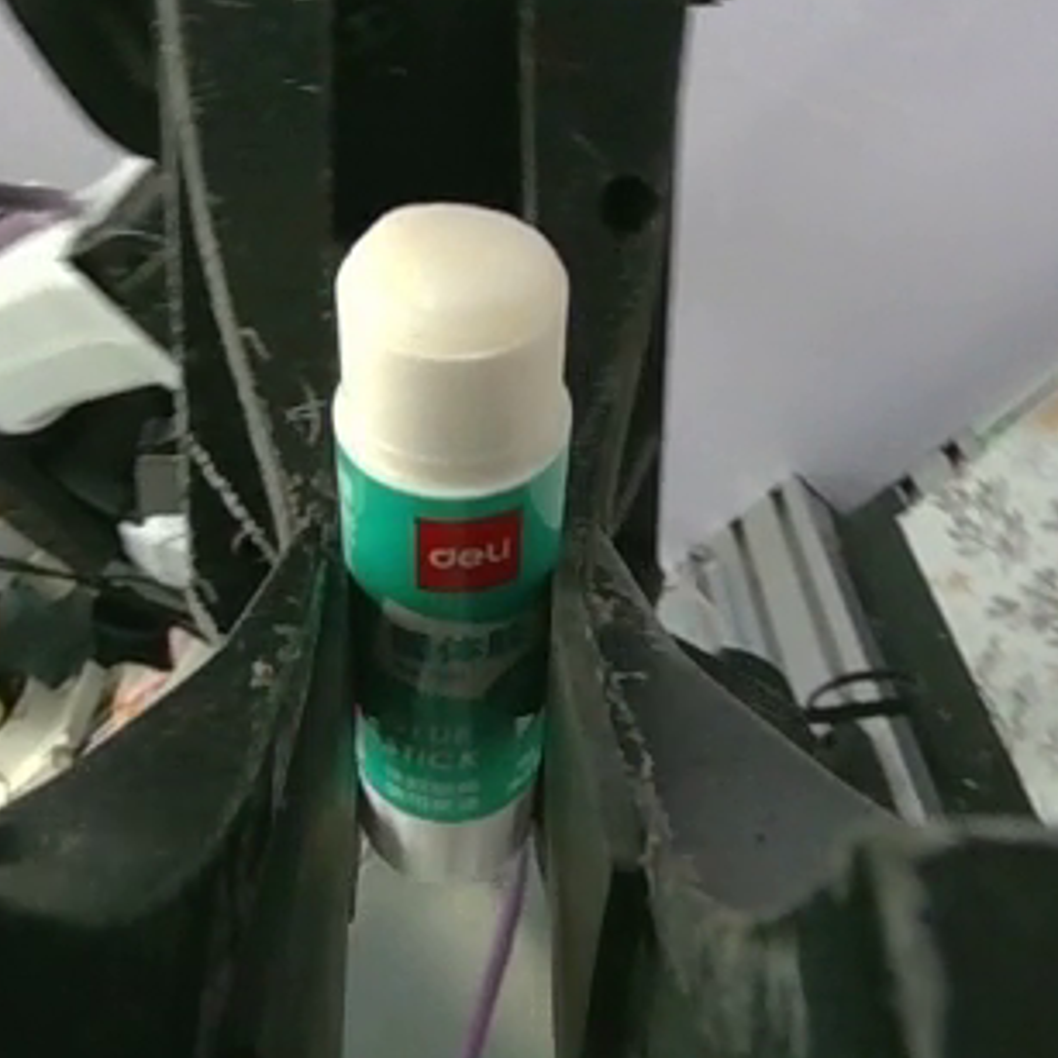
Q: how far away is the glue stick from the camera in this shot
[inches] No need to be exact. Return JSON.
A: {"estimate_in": 4}
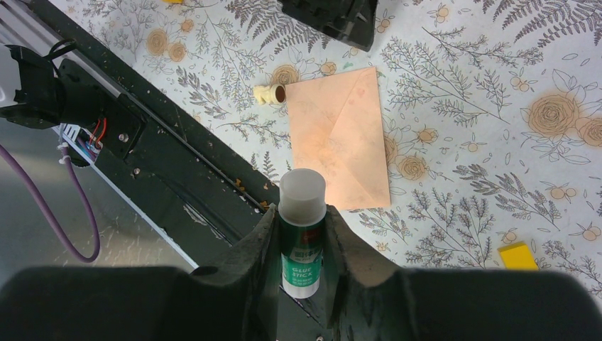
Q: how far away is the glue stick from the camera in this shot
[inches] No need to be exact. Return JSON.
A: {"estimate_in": 4}
